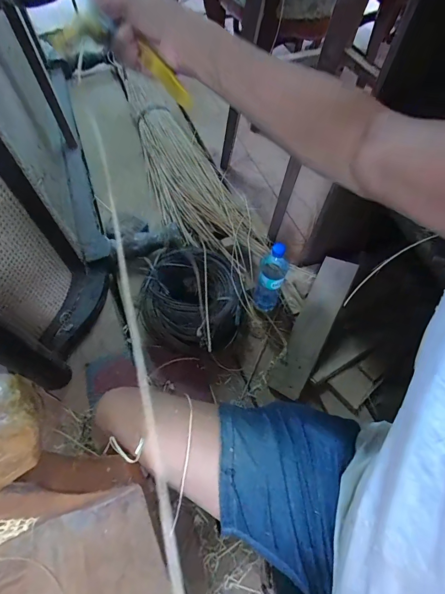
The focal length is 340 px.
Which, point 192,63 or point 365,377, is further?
point 365,377

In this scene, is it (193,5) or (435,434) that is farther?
(193,5)

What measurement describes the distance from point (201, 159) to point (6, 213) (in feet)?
2.39

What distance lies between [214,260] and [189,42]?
0.61 m

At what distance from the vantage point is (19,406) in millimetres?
171

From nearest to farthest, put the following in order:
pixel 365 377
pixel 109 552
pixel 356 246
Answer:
pixel 109 552 < pixel 365 377 < pixel 356 246

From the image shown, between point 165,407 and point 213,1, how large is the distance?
1606 millimetres

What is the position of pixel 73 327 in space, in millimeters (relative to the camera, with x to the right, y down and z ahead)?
(-416, 85, 946)

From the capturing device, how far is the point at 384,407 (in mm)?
835

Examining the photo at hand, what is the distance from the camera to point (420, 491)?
0.839ft

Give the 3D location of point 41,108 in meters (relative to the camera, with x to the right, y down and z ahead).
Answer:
(-0.592, -0.617, 1.110)

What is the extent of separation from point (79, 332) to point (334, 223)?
0.80m

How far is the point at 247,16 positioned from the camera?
3.682 feet

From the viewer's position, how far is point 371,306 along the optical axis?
2.930 feet

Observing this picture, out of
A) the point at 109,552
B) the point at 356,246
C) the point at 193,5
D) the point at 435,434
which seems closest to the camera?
the point at 435,434

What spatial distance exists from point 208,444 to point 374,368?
1.990 ft

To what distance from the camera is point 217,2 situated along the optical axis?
1.32m

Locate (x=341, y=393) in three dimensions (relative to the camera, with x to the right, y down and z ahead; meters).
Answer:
(0.304, 0.245, 0.865)

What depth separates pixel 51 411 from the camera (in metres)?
0.87

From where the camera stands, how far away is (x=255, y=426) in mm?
445

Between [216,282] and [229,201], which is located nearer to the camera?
[216,282]

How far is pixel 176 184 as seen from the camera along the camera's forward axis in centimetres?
116.2

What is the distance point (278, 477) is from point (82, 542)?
23.2 cm
